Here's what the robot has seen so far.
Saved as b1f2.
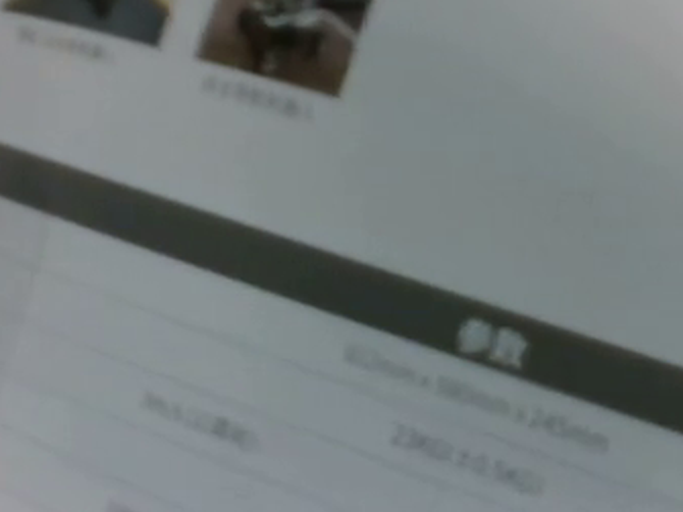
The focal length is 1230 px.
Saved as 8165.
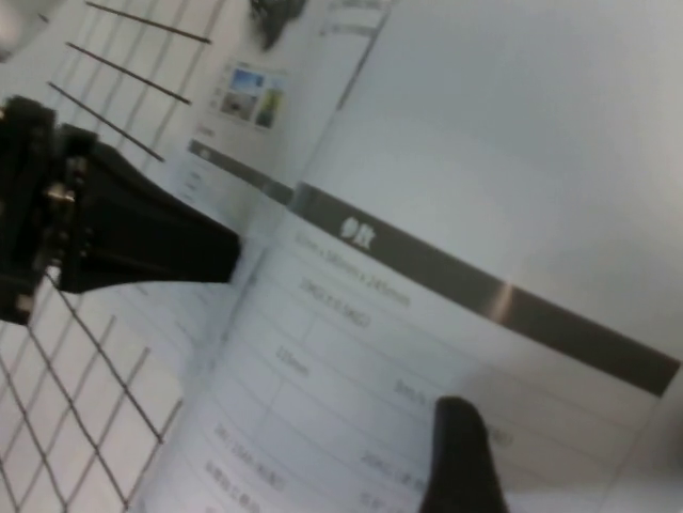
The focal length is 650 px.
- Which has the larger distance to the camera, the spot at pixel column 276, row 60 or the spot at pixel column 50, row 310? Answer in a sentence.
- Of the spot at pixel column 276, row 60 and the spot at pixel column 50, row 310, the one sitting further away is the spot at pixel column 50, row 310.
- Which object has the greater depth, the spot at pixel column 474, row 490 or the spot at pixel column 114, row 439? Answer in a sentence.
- In terms of distance to the camera, between the spot at pixel column 474, row 490 and the spot at pixel column 114, row 439 the larger belongs to the spot at pixel column 114, row 439.
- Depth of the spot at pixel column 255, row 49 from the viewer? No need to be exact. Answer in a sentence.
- The depth at the spot at pixel column 255, row 49 is 0.35 metres.
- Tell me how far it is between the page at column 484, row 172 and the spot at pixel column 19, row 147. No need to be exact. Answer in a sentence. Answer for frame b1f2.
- The actual distance between the page at column 484, row 172 and the spot at pixel column 19, row 147 is close to 0.08 metres.
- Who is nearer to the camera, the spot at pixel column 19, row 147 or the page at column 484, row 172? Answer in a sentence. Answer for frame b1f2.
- Between the spot at pixel column 19, row 147 and the page at column 484, row 172, the one more in the foreground is the page at column 484, row 172.
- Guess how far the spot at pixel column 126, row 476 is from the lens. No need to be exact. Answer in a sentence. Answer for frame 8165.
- From where the picture was taken, the spot at pixel column 126, row 476 is about 0.35 metres away.
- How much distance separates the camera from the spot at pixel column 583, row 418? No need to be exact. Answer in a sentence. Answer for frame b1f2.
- Along the camera's viewing axis, the spot at pixel column 583, row 418 is 0.16 metres out.
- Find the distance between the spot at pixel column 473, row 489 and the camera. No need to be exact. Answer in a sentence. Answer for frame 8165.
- The spot at pixel column 473, row 489 lies at roughly 0.09 metres from the camera.
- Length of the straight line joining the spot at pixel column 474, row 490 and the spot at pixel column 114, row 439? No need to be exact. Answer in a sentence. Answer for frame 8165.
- Going straight from the spot at pixel column 474, row 490 to the spot at pixel column 114, row 439 covers 0.32 metres.
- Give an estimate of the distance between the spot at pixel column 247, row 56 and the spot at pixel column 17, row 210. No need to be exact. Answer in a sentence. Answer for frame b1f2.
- The spot at pixel column 247, row 56 and the spot at pixel column 17, row 210 sit about 0.05 metres from each other.
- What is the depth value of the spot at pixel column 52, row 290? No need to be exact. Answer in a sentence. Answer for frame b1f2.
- The range from the camera to the spot at pixel column 52, row 290 is 0.20 metres.
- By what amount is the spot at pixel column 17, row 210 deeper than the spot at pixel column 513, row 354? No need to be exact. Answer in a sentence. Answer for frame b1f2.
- Along the depth axis, the spot at pixel column 17, row 210 lies beyond the spot at pixel column 513, row 354 by 0.04 metres.
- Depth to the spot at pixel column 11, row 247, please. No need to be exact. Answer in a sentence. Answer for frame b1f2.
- From the lens, the spot at pixel column 11, row 247 is about 0.20 metres away.
